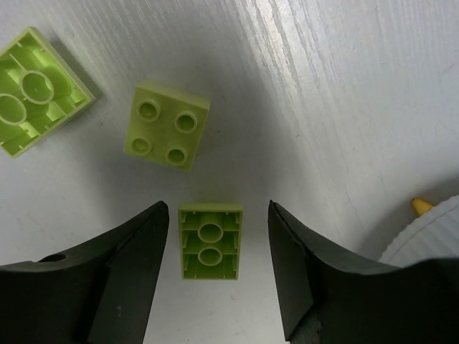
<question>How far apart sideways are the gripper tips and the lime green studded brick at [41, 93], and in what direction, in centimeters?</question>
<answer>7.0 left</answer>
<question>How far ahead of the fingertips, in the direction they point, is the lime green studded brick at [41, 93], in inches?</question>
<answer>0.6</answer>
